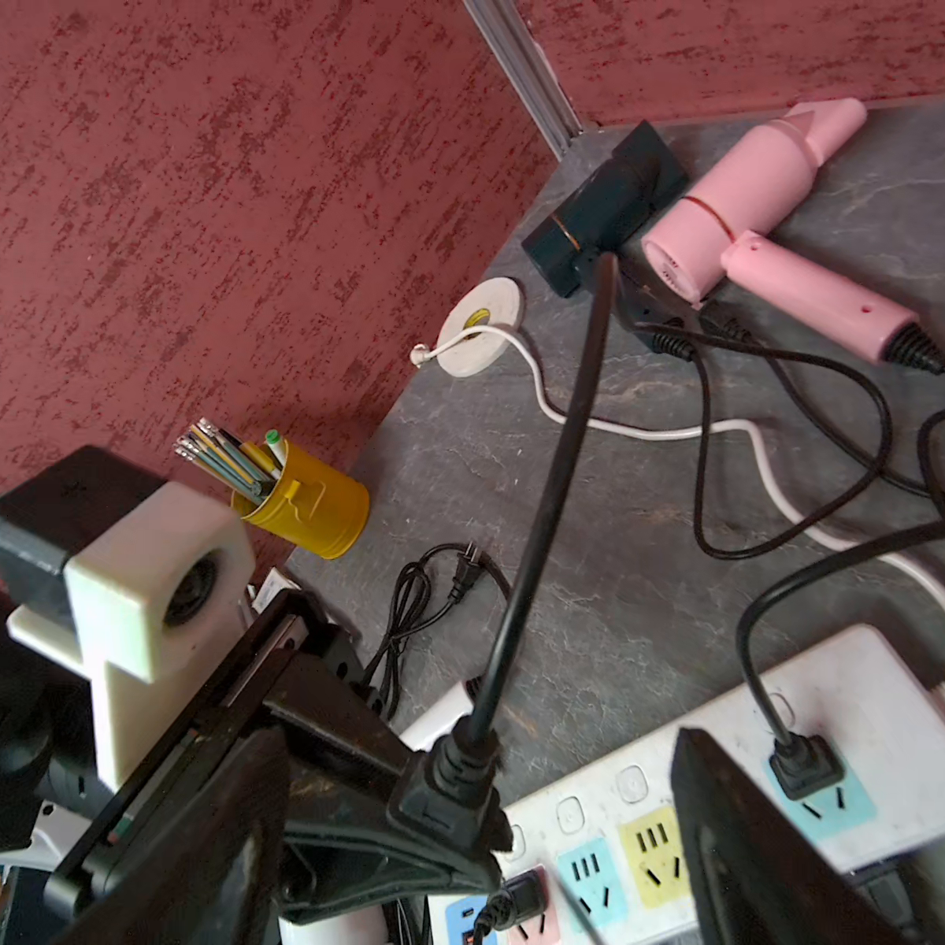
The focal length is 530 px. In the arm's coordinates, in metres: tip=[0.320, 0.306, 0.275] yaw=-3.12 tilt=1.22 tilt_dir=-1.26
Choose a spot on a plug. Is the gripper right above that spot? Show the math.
Plug: pixel (806, 765)
Spot straight below the gripper: (806, 853)
Offset right in the image ≈ 0.019 m
Offset up in the image ≈ 0.029 m
Image right, in the arm's axes = (cos(yaw), sin(yaw)) = (cos(-3.12), sin(-3.12)) = (-1.000, -0.022)
Image up, in the arm's axes = (-sin(yaw), cos(yaw)) = (0.022, -1.000)
Move = offset right × image right + offset up × image up = 0.019 × (-1.000, -0.022) + 0.029 × (0.022, -1.000) = (-0.018, -0.029) m
New position = tip + move = (0.320, 0.306) + (-0.018, -0.029) = (0.302, 0.277) m
Distance to move = √((-0.018)² + (-0.029)²) = 0.034 m
Lined up (within 0.02 m)? 0.034 ≥ 0.02, so no
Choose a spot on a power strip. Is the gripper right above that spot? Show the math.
Power strip: pixel (596, 828)
Spot straight below the gripper: (806, 853)
Offset right in the image ≈ -0.097 m
Offset up in the image ≈ 0.012 m
Image right, in the arm's axes = (cos(yaw), sin(yaw)) = (cos(-3.12), sin(-3.12)) = (-1.000, -0.022)
Image up, in the arm's axes = (-sin(yaw), cos(yaw)) = (0.022, -1.000)
Move = offset right × image right + offset up × image up = -0.097 × (-1.000, -0.022) + 0.012 × (0.022, -1.000) = (0.097, -0.010) m
New position = tip + move = (0.320, 0.306) + (0.097, -0.010) = (0.417, 0.296) m
Distance to move = √(0.097² + (-0.010)²) = 0.098 m
Lined up (within 0.02 m)? 0.098 ≥ 0.02, so no
